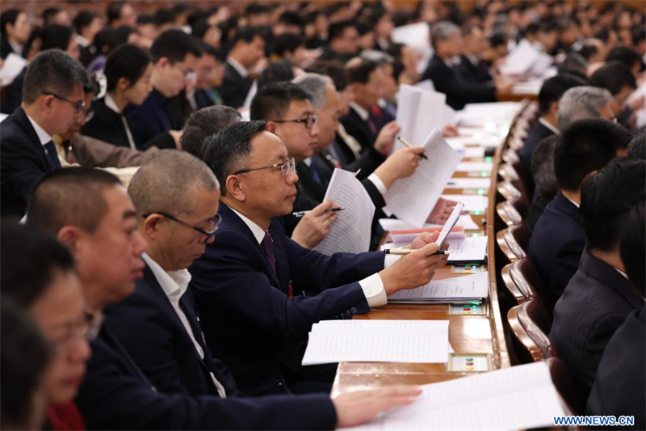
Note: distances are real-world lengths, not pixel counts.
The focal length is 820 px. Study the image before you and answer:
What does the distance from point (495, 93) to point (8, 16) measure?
5383mm

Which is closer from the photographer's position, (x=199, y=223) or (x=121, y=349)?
(x=121, y=349)

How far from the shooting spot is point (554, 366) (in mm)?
1854

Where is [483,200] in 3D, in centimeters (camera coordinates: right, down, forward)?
(78, -7, 397)

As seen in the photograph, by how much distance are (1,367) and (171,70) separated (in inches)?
181

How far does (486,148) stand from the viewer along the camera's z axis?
17.6 ft

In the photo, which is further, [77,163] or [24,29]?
[24,29]

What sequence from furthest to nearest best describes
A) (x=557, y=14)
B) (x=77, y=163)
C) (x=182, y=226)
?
(x=557, y=14), (x=77, y=163), (x=182, y=226)

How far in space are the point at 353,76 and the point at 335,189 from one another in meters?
3.10

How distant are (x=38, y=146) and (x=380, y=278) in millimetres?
1856

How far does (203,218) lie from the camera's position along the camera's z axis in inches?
79.7

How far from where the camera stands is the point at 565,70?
6.32 meters

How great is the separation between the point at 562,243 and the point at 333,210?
83cm

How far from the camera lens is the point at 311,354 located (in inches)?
80.7

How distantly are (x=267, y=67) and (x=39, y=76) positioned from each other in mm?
1827

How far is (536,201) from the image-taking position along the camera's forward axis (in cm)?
377

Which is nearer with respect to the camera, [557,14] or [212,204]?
[212,204]

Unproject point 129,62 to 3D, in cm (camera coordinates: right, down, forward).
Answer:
(-113, -89, 480)

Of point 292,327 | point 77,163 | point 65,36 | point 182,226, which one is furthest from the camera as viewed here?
point 65,36

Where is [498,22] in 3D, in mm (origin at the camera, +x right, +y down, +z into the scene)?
(2821, -3099, 13172)

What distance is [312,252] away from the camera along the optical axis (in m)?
2.90

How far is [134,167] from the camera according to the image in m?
3.76

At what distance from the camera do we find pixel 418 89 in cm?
499
